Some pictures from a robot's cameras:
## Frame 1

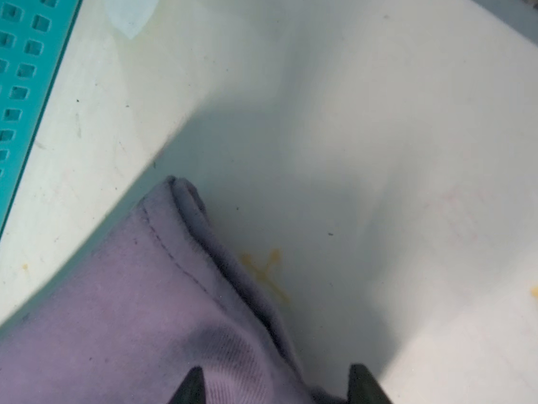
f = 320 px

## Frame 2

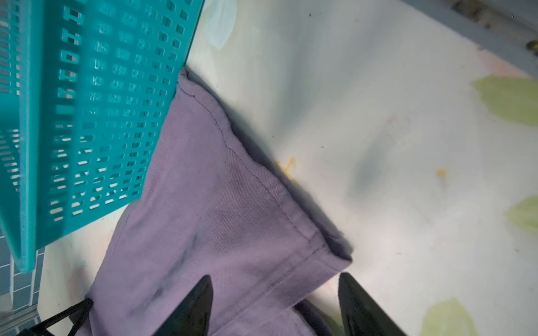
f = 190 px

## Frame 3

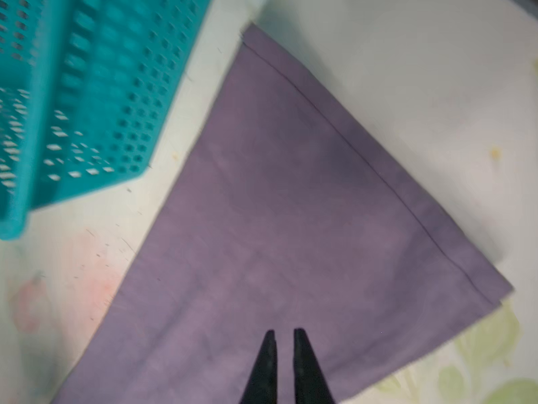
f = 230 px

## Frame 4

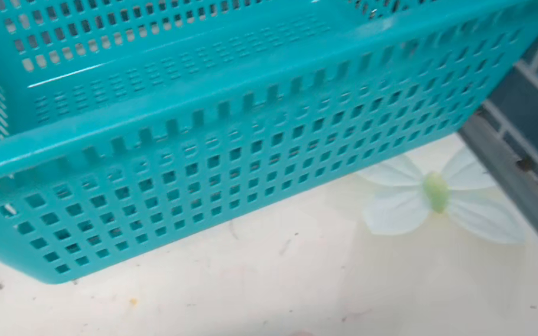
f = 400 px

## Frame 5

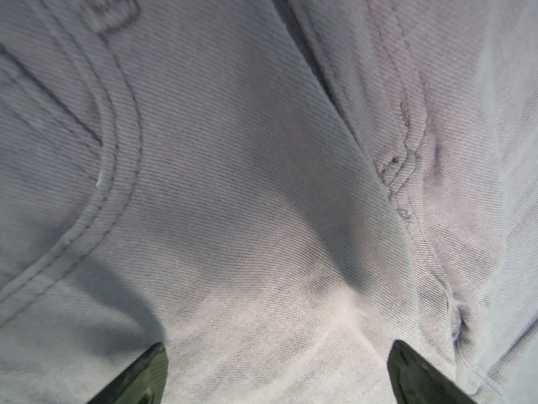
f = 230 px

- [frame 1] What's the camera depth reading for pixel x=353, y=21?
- around 11.7 centimetres
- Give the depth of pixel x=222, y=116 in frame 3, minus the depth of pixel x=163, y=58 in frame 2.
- 3.9 centimetres
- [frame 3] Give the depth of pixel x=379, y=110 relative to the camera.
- around 15.0 centimetres
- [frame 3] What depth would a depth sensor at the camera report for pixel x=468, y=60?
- around 12.8 centimetres
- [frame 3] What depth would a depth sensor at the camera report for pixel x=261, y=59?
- around 18.1 centimetres
